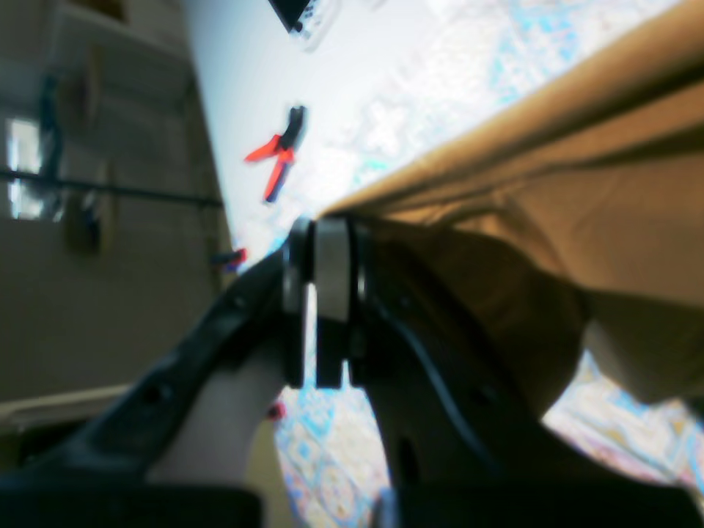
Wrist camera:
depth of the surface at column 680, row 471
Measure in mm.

Looks like 330 millimeters.

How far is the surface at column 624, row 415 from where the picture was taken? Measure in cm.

About 36.1 centimeters from the camera.

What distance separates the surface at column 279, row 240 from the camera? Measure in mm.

Looks like 779 millimeters.

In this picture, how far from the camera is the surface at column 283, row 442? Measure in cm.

Depth: 71.6 centimeters.

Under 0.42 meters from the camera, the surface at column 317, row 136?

No.

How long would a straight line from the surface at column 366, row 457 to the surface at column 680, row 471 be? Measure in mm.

The distance is about 364 millimeters.

